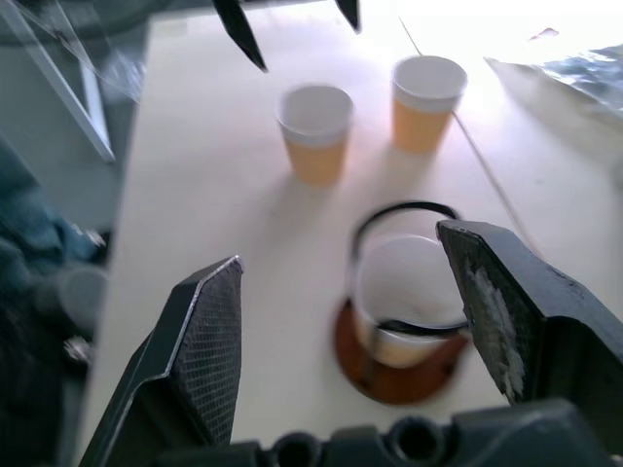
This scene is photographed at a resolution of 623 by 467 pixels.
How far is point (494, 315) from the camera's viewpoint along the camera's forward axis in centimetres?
7.4

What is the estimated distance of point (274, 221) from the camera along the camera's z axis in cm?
38.5

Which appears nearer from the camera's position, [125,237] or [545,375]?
[545,375]

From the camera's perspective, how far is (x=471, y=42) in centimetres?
56.5

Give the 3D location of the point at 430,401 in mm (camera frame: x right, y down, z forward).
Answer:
(89, 121, 275)

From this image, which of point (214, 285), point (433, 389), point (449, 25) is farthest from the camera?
point (449, 25)

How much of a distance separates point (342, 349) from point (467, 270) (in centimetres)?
22.5

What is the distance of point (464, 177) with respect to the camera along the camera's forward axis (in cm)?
41.1

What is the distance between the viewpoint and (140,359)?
0.209 ft

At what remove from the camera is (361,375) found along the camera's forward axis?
28.4 cm

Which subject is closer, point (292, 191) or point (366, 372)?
point (366, 372)

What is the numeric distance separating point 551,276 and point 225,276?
0.221 ft

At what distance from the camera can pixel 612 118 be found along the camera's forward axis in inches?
18.69

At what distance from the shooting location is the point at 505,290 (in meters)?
0.07

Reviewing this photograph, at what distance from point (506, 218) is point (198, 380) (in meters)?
0.38

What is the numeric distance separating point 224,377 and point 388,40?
0.60m

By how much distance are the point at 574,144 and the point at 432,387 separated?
35.4 cm

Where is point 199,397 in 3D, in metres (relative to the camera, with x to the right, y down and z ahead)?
(-0.019, 0.029, 0.068)

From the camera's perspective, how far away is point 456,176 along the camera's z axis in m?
0.41

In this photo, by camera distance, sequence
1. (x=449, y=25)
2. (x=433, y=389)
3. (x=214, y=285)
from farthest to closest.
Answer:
(x=449, y=25) > (x=433, y=389) > (x=214, y=285)

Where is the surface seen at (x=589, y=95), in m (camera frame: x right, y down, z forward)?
(0.367, -0.178, 0.492)

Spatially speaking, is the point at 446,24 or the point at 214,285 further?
the point at 446,24

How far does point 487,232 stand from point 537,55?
539mm
